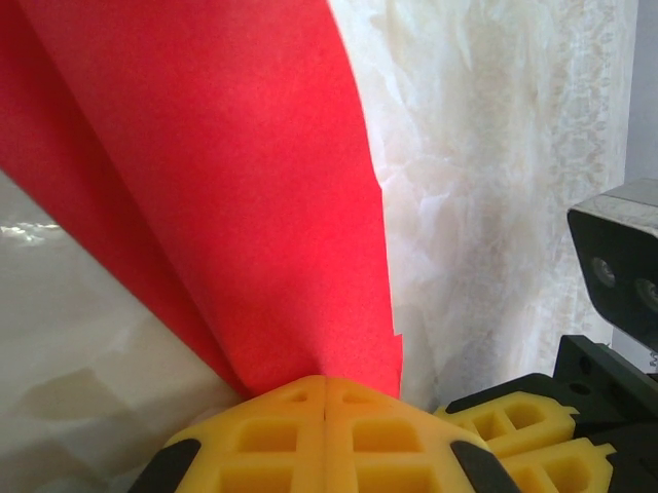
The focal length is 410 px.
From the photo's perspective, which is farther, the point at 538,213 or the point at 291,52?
the point at 538,213

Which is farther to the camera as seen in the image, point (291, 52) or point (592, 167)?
point (592, 167)

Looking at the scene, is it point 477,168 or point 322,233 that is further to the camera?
point 477,168

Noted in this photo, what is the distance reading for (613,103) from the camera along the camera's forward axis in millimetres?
385

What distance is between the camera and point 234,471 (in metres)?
0.06

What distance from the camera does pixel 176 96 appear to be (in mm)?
63

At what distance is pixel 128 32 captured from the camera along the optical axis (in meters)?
0.06

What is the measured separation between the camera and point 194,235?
0.07 meters

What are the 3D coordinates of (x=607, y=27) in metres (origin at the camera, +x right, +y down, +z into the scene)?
(0.239, -0.187, 0.336)

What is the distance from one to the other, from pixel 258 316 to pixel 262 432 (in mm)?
21

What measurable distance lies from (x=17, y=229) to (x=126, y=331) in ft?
0.07

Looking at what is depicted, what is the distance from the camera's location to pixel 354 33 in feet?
0.33

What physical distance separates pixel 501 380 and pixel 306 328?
6.16 inches

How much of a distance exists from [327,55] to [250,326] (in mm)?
58

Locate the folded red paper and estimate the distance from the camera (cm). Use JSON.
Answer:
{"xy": [206, 185], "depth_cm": 6.9}

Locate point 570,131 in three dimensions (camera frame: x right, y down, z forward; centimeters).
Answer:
(16.7, -8.0, 27.0)

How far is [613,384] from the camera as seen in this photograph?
11.6cm

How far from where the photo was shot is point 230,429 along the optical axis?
68mm
